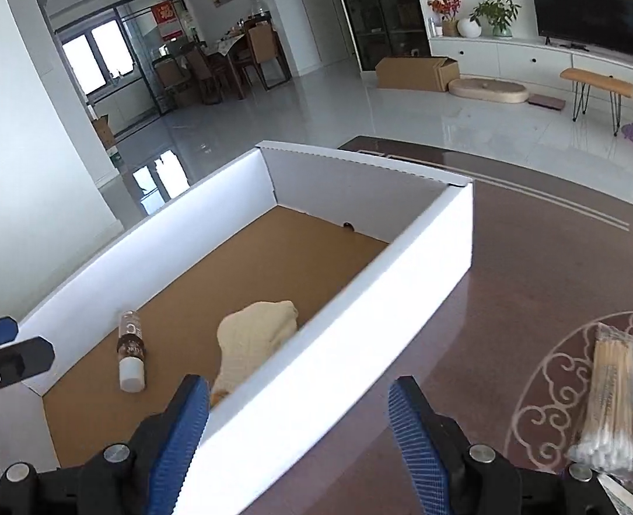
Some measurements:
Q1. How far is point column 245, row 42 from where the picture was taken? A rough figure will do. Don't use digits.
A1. Eleven feet

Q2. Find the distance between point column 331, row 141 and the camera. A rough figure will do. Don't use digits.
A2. Seven feet

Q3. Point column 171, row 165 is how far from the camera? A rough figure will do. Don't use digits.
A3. Nine feet

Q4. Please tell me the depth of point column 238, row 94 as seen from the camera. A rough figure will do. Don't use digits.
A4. Twelve feet

